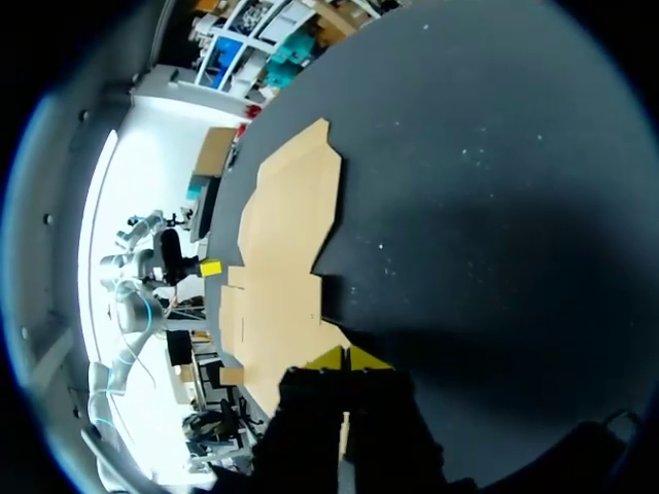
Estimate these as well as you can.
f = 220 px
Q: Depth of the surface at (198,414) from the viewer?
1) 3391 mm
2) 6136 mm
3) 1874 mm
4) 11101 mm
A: 3) 1874 mm
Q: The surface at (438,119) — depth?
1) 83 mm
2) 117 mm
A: 2) 117 mm
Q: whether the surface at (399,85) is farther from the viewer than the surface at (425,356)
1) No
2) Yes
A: 2) Yes
